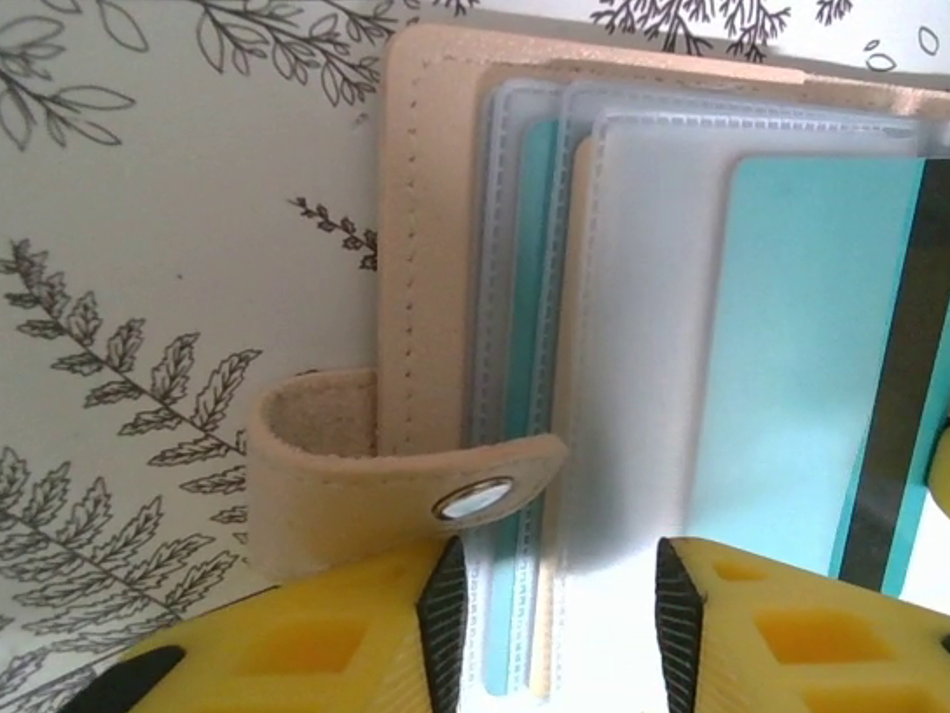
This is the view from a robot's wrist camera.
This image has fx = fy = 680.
**How far is it, along the gripper's heading, from the fingertips to the teal credit card located at [805, 371]? Give it in centimeters.**
2.3

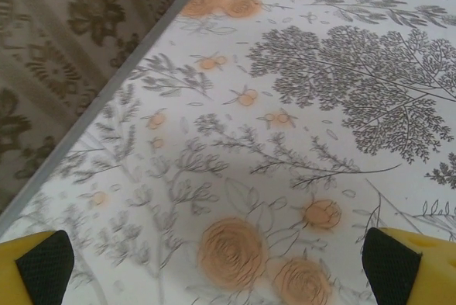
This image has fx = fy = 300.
**How far is it, along the gripper's heading, from the fingertips to the metal rail located at [154, 39]? Give it in centimeters.**
21.9

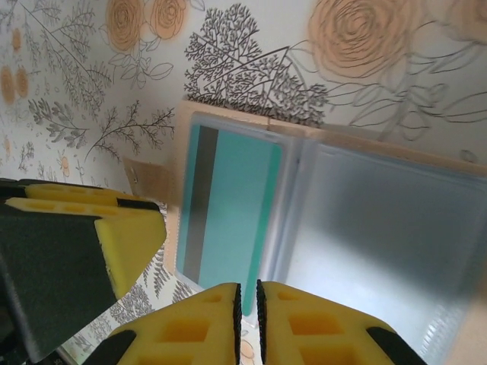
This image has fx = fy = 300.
**How far is it, along the gripper's heading, from the fingertips to the teal card located at [229, 204]? Give it in centimeters.**
5.9

